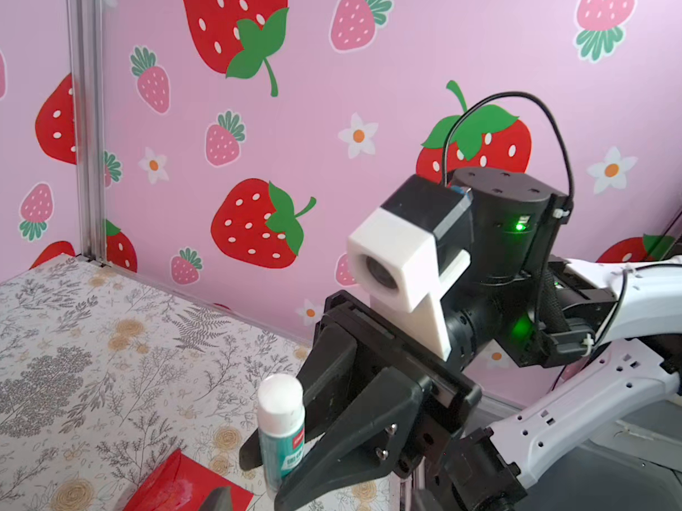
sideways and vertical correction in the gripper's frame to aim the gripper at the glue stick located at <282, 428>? To center the glue stick located at <282, 428> on the tool axis, the gripper moves 0.019 meters to the left and 0.026 meters down.
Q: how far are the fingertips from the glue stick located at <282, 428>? The glue stick located at <282, 428> is 0.058 meters away.
